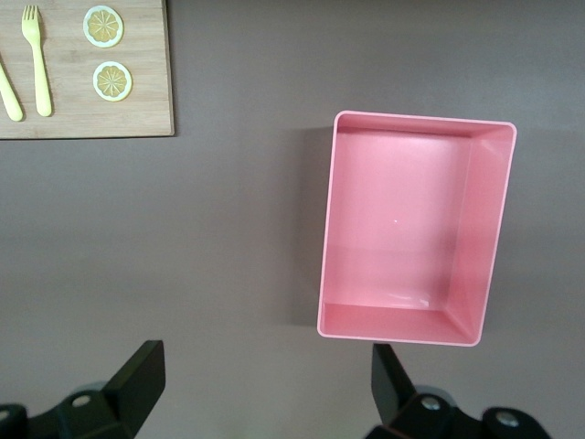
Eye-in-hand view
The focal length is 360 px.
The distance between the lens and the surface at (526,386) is 63.6 centimeters.
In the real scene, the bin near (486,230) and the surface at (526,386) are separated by 34.3 centimeters, point to point.
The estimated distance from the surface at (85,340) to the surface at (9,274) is 17.5 centimeters.
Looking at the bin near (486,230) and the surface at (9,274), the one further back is the surface at (9,274).
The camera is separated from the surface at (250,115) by 56.6 centimeters.
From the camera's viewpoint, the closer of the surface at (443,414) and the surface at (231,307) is the surface at (443,414).
